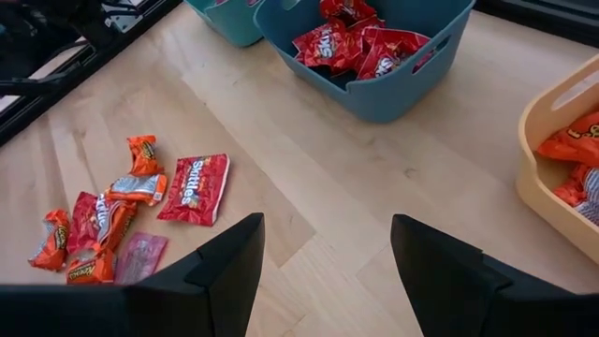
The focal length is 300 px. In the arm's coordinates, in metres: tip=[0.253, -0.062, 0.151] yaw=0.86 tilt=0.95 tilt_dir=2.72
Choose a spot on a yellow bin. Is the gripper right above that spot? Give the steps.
Yellow bin: pixel (537, 195)
Going straight down, the gripper lands at: (389, 290)
Offset right in the image ≈ 0.107 m
Offset up in the image ≈ 0.047 m
Image right, in the arm's axes = (cos(yaw), sin(yaw)) = (cos(0.86), sin(0.86)) = (0.652, 0.758)
Image up, in the arm's axes = (-sin(yaw), cos(yaw)) = (-0.758, 0.652)
Move = offset right · image right + offset up · image up = 0.107 · (0.652, 0.758) + 0.047 · (-0.758, 0.652) = (0.034, 0.112) m
New position = tip + move = (0.253, -0.062) + (0.034, 0.112) = (0.287, 0.050) m
Distance to move = √(0.034² + 0.112²) = 0.117 m
Lined up (within 0.02 m)? 0.117 ≥ 0.02, so no
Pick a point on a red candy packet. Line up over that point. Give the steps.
Red candy packet: pixel (197, 190)
Going straight down, the gripper lands at: (389, 290)
Offset right in the image ≈ -0.191 m
Offset up in the image ≈ 0.113 m
Image right, in the arm's axes = (cos(yaw), sin(yaw)) = (cos(0.86), sin(0.86)) = (0.652, 0.758)
Image up, in the arm's axes = (-sin(yaw), cos(yaw)) = (-0.758, 0.652)
Move = offset right · image right + offset up · image up = -0.191 · (0.652, 0.758) + 0.113 · (-0.758, 0.652) = (-0.210, -0.071) m
New position = tip + move = (0.253, -0.062) + (-0.210, -0.071) = (0.043, -0.133) m
Distance to move = √((-0.210)² + (-0.071)²) = 0.222 m
Lined up before moving (within 0.02 m)? 0.222 ≥ 0.02, so no
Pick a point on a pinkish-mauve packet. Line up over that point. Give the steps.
Pinkish-mauve packet: pixel (138, 261)
Going straight down, the gripper lands at: (389, 290)
Offset right in the image ≈ -0.259 m
Offset up in the image ≈ 0.041 m
Image right, in the arm's axes = (cos(yaw), sin(yaw)) = (cos(0.86), sin(0.86)) = (0.652, 0.758)
Image up, in the arm's axes = (-sin(yaw), cos(yaw)) = (-0.758, 0.652)
Move = offset right · image right + offset up · image up = -0.259 · (0.652, 0.758) + 0.041 · (-0.758, 0.652) = (-0.200, -0.170) m
New position = tip + move = (0.253, -0.062) + (-0.200, -0.170) = (0.053, -0.232) m
Distance to move = √((-0.200)² + (-0.170)²) = 0.262 m
Lined up before moving (within 0.02 m)? 0.262 ≥ 0.02, so no
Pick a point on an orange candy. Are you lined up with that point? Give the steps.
Orange candy: pixel (49, 258)
Going straight down, the gripper lands at: (389, 290)
Offset right in the image ≈ -0.379 m
Offset up in the image ≈ 0.050 m
Image right, in the arm's axes = (cos(yaw), sin(yaw)) = (cos(0.86), sin(0.86)) = (0.652, 0.758)
Image up, in the arm's axes = (-sin(yaw), cos(yaw)) = (-0.758, 0.652)
Move = offset right · image right + offset up · image up = -0.379 · (0.652, 0.758) + 0.050 · (-0.758, 0.652) = (-0.285, -0.255) m
New position = tip + move = (0.253, -0.062) + (-0.285, -0.255) = (-0.032, -0.317) m
Distance to move = √((-0.285)² + (-0.255)²) = 0.382 m
Lined up (within 0.02 m)? 0.382 ≥ 0.02, so no
